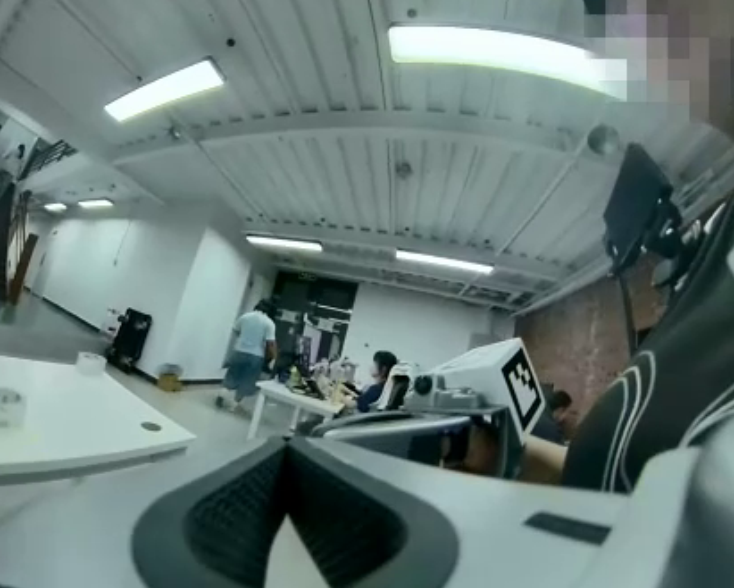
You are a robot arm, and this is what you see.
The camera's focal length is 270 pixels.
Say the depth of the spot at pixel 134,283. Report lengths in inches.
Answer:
~112.7 in
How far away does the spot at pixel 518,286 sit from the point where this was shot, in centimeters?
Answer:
~388.2 cm
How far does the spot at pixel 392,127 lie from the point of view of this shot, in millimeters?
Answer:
~1742 mm
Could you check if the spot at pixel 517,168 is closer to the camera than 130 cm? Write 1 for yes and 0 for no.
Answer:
0
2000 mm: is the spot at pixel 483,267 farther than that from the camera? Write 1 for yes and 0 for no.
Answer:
1
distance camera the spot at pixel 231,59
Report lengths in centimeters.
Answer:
~134.7 cm
